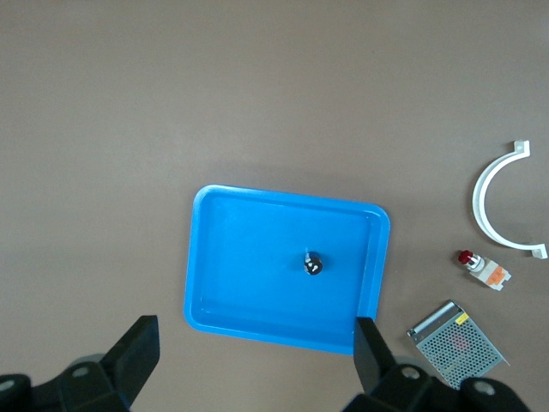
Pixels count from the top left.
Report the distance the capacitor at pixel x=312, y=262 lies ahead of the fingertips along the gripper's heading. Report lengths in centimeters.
Close to 37.8 cm.
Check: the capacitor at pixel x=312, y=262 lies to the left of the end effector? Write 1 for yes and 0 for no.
0
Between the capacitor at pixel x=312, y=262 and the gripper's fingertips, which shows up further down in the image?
The gripper's fingertips are further down in the image.
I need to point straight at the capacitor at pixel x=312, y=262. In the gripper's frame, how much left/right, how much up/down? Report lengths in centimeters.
Move 6.8 cm to the right and 5.7 cm down.
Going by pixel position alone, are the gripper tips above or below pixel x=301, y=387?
The gripper tips appear above pixel x=301, y=387 in the frame.
